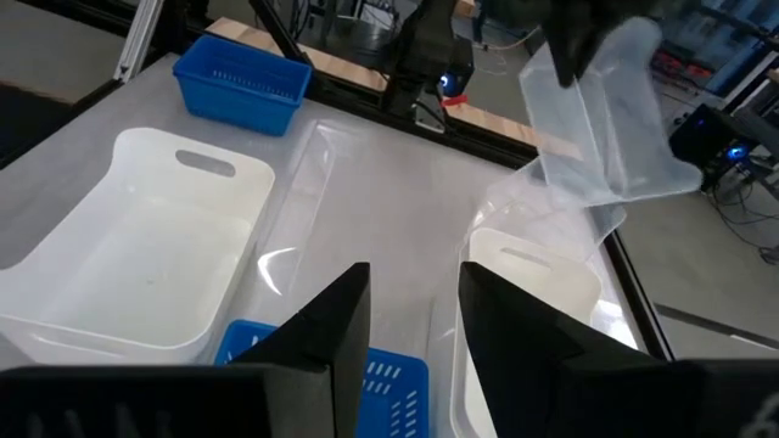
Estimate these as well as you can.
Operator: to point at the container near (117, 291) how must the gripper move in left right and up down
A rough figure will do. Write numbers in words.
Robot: Two hundred thirty-three millimetres left, one hundred sixteen millimetres down
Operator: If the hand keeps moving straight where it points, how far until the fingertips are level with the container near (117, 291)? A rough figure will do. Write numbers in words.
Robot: One hundred eighty-five millimetres
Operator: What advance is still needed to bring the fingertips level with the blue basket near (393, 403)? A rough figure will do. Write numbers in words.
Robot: One hundred fifty-one millimetres
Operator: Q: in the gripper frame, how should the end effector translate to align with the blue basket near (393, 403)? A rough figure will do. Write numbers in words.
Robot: Five millimetres left, one hundred ninety-nine millimetres down
